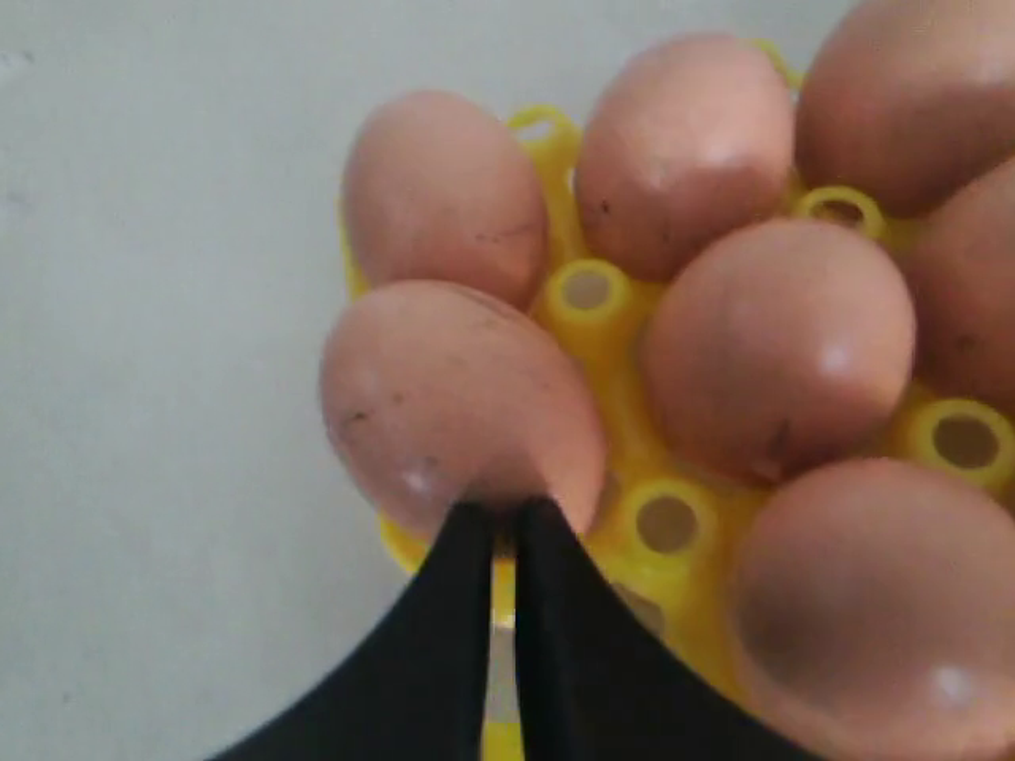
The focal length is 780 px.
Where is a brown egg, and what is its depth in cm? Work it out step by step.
Pixel: (685, 159)
Edge pixels: (581, 212), (786, 82)
Size in the image = √((786 - 581)² + (212 - 82)²) = 243 px
Actual size ≈ 4.6 cm
Distance = focal length × actual size / size in the image = 780 × 4.6 / 243 = 14.8 cm
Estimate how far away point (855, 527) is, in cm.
10.8
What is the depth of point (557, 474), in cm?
12.5
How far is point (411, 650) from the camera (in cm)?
7.8
